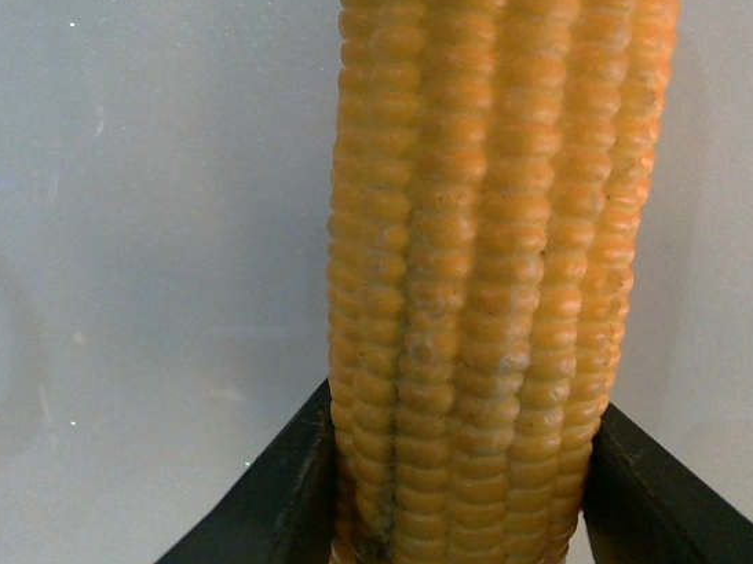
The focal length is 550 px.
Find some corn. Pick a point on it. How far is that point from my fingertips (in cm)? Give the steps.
Where the fingertips would meet: pixel (455, 398), depth ≈ 10.0 cm
Corn: pixel (504, 76), depth ≈ 6.3 cm
Ahead = object depth - fingertip depth = 6.3 - 10.0 = -3.7 cm
Right of the fingertips ≈ 0.3 cm
Down from the fingertips ≈ -4.5 cm
Total distance = √(ahead² + right² + down²) = √((-3.7)² + 0.3² + (-4.5)²) = 5.8 cm
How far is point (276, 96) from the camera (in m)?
0.119
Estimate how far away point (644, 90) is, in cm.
6.6
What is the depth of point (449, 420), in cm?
7.2
